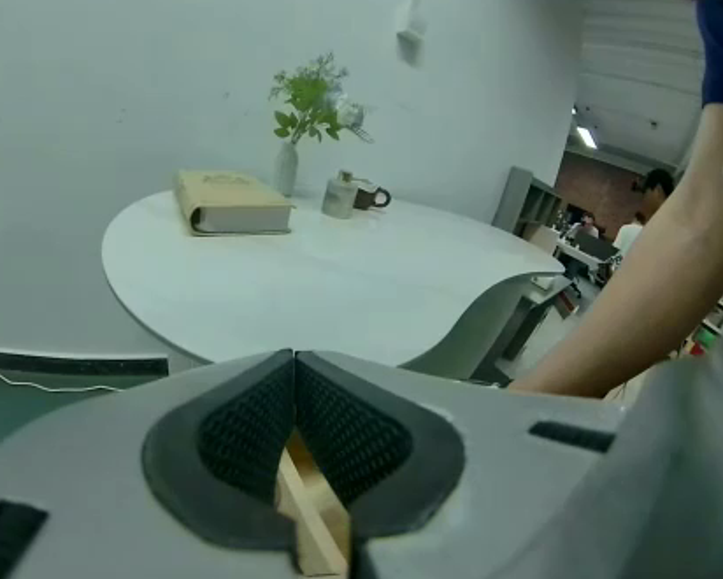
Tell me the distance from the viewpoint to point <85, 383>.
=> ~63.7 centimeters
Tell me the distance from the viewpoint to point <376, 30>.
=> ~56.2 centimeters
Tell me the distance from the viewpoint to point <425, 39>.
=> ~66.5 centimeters
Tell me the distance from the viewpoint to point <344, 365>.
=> ~10.2 centimeters
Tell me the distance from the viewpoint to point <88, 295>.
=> ~51.5 centimeters
